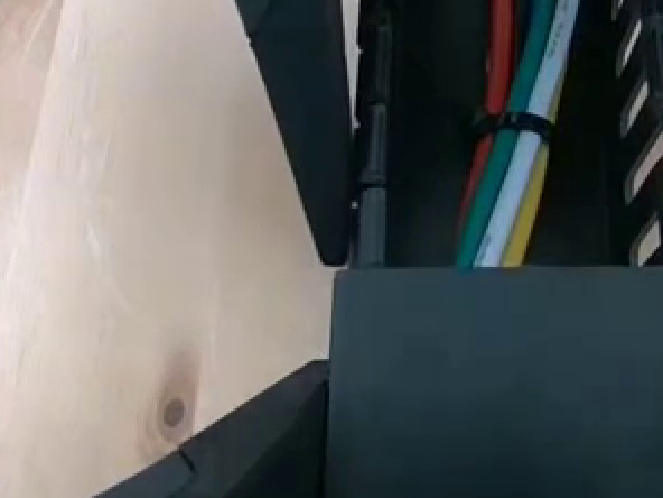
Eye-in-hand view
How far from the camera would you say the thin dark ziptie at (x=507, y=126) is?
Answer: about 132 mm
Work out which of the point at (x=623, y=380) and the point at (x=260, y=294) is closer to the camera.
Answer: the point at (x=623, y=380)
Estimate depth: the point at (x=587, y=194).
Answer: about 135 mm
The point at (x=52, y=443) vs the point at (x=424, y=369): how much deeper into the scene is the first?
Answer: about 57 mm
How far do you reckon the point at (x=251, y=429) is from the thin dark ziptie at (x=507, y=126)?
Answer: about 78 mm
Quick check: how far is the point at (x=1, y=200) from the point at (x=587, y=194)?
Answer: about 126 mm
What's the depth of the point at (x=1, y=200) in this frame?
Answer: about 173 mm
